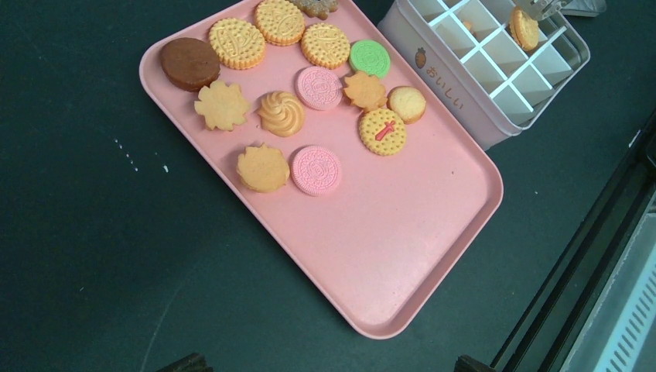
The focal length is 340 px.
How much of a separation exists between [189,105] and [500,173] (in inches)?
12.44

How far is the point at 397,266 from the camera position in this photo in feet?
0.966

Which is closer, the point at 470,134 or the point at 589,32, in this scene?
the point at 470,134

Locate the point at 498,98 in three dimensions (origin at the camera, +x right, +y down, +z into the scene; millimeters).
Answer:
(169, -91, 337)

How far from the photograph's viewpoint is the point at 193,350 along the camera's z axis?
233 mm

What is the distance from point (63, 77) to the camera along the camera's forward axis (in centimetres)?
25.3

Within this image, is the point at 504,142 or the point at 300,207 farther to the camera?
the point at 504,142

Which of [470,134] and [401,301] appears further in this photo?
[470,134]

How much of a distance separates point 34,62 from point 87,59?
0.034m

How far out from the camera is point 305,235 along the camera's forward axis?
0.905ft

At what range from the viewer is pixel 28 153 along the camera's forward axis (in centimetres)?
23.4

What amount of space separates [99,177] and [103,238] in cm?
4.5

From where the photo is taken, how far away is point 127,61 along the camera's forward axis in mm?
271

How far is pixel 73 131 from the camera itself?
246 mm

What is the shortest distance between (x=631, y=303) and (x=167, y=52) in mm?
525

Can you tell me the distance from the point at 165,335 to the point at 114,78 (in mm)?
199

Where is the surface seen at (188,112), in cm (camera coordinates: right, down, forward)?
(-11.5, -6.1, 27.1)

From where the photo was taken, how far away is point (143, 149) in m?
0.258

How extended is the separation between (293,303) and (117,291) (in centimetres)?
12.3

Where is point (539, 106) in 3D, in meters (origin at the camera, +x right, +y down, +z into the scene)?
(0.215, -0.084, 0.344)

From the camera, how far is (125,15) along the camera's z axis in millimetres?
281

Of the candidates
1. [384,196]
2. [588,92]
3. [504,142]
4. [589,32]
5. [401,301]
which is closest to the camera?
[401,301]

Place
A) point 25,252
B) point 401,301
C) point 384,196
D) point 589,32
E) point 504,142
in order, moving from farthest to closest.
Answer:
point 589,32 → point 504,142 → point 384,196 → point 401,301 → point 25,252
